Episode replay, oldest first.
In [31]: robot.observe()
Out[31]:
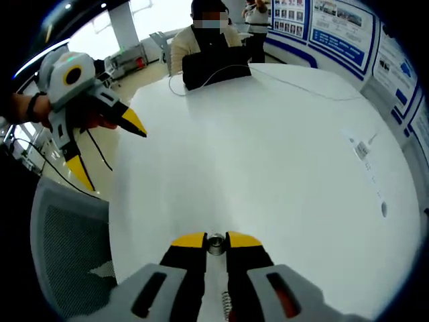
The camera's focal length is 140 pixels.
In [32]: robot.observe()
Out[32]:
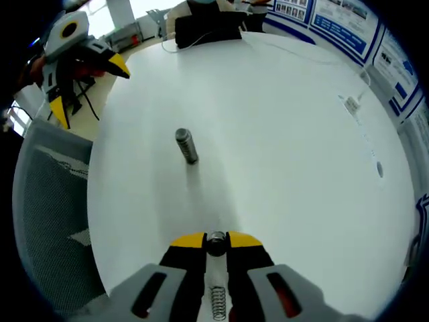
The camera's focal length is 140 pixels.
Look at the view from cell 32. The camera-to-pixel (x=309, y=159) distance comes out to 17 cm.
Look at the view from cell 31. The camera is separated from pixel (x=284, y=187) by 21 cm.
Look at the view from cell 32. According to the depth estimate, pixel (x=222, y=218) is 15 cm from the camera.
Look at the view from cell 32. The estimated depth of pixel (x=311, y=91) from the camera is 23 cm.
